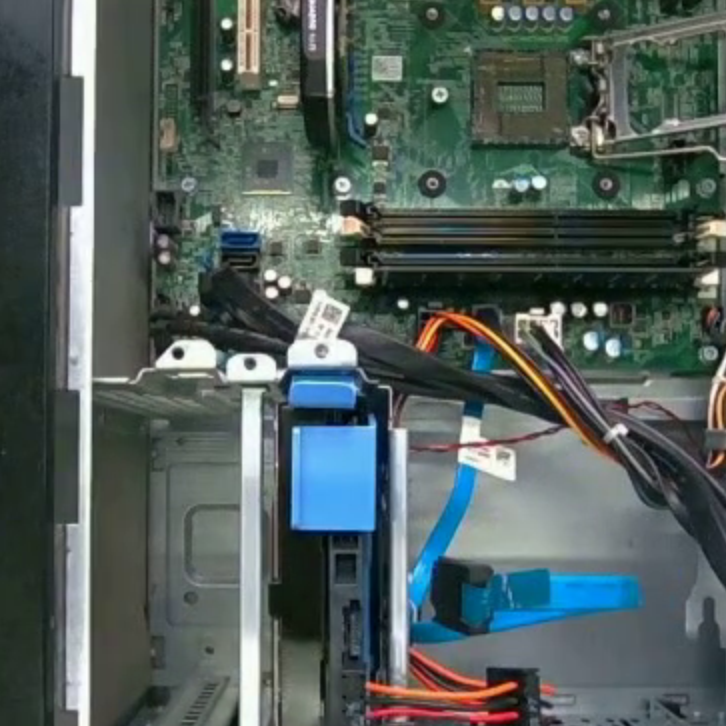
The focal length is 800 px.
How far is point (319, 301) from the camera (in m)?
0.269
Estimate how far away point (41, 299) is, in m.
0.185
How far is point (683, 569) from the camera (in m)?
0.357
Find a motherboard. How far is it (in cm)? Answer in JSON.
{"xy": [375, 145], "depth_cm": 34.5}
